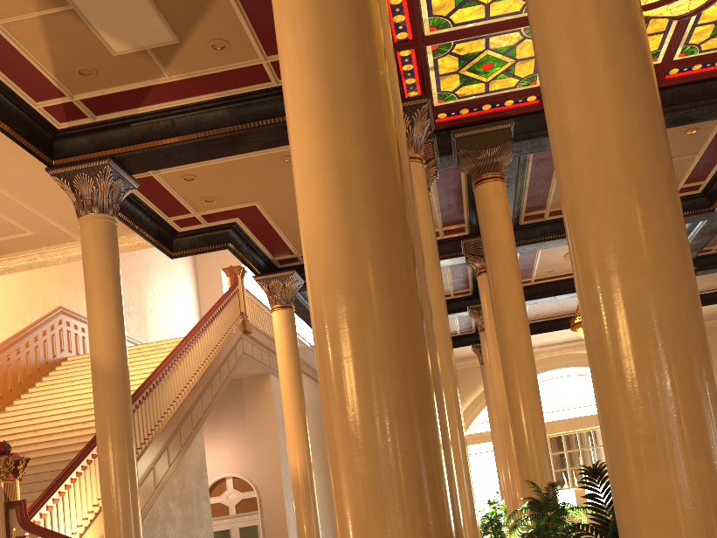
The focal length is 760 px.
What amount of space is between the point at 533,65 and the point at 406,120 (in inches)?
56.3

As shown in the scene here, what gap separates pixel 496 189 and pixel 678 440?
21.0 ft

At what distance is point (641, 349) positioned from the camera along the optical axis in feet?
6.79

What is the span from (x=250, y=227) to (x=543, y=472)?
561cm

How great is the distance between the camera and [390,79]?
346cm

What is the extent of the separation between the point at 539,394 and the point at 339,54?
5806 mm

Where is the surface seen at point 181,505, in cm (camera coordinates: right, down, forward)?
(-272, 367, 1165)

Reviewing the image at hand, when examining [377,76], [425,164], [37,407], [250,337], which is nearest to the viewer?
[377,76]

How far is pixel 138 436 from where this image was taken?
10.6m

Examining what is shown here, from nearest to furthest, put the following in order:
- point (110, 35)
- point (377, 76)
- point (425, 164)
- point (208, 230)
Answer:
point (377, 76)
point (110, 35)
point (425, 164)
point (208, 230)

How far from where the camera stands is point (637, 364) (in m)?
2.07

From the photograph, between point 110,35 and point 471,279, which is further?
point 471,279

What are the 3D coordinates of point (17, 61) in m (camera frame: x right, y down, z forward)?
(-2.85, -1.68, 6.94)

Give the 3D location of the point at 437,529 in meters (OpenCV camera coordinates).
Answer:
(0.23, 0.74, 2.07)

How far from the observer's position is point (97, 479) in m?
9.33

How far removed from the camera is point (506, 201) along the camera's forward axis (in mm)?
8235

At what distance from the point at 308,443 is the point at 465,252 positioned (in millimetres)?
3697

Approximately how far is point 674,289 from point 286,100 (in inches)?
53.1

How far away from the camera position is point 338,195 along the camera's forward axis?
2.35 meters

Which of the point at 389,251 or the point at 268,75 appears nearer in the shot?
the point at 389,251

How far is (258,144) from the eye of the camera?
8110 millimetres

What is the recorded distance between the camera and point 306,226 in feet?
7.88

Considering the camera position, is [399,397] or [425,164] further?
[425,164]
